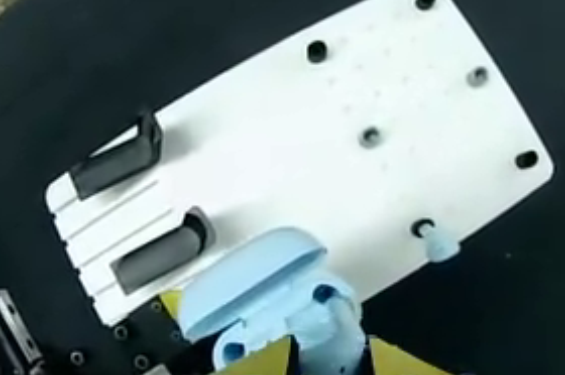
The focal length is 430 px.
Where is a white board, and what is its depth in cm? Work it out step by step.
Pixel: (263, 152)
Edge pixels: (230, 69), (359, 297)
Size in the image = sqrt((359 - 230)**2 + (297 - 69)**2) = 262 px
Real size ~ 15.7 cm
Distance = focal length * real size / size in the image = 430 * 15.7 / 262 = 25.8 cm
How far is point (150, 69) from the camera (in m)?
0.26
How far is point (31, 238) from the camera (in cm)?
24.1
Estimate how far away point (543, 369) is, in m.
0.25
